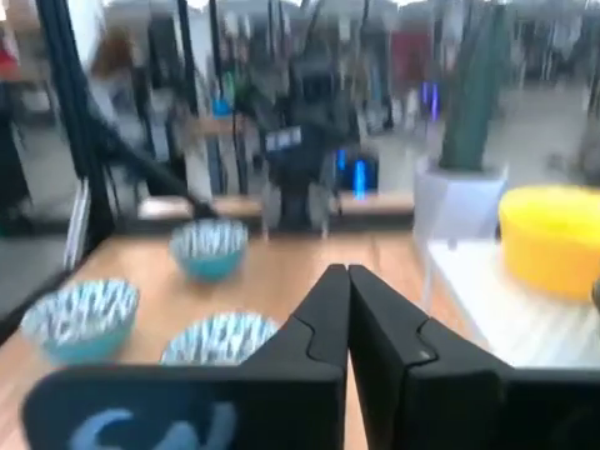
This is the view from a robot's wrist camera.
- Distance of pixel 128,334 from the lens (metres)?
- 0.484 m
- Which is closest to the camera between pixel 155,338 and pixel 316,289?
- Pixel 316,289
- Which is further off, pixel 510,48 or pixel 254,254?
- Pixel 254,254
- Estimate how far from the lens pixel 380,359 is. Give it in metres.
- 0.073 m
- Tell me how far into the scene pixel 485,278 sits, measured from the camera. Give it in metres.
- 0.349 m
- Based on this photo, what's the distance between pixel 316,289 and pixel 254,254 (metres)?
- 0.670 m
